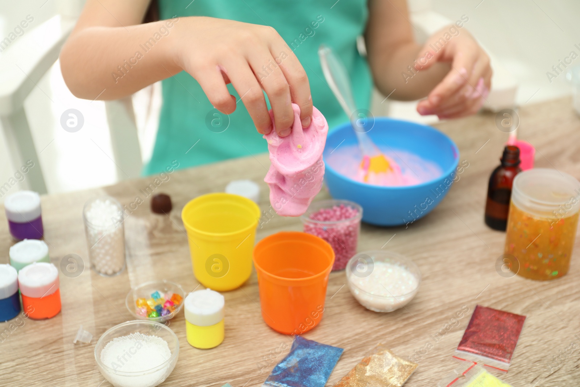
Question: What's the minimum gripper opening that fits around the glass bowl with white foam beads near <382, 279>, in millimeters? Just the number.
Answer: 75

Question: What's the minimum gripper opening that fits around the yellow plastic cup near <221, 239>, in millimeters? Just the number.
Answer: 67

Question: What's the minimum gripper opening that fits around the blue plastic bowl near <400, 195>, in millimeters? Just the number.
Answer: 150

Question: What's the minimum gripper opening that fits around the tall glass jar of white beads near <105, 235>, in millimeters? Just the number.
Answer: 39

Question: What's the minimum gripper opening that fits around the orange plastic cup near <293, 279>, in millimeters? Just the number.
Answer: 67

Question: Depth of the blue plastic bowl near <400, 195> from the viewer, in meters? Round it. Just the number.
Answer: 0.85

